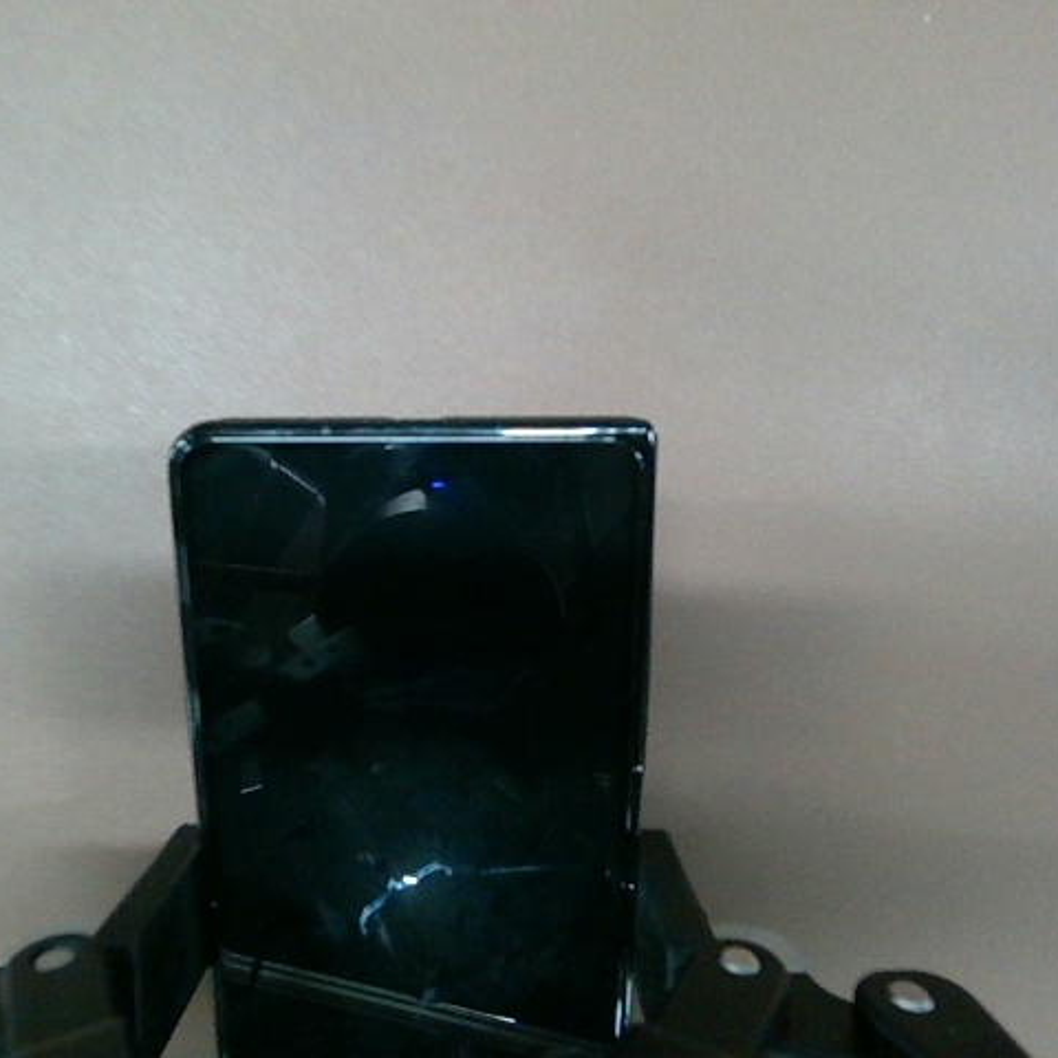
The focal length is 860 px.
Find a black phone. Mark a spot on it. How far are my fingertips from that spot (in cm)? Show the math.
Where the fingertips would meet: pixel (422, 861), depth ≈ 16.4 cm
Black phone: pixel (417, 596), depth ≈ 12.7 cm
Ahead = object depth - fingertip depth = 12.7 - 16.4 = -3.7 cm
Right of the fingertips ≈ 0.2 cm
Down from the fingertips ≈ -5.4 cm
Straight-line distance = √(ahead² + right² + down²) = √((-3.7)² + 0.2² + (-5.4)²) = 6.5 cm
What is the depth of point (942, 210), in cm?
18.9
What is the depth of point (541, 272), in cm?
17.6
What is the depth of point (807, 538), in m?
0.189
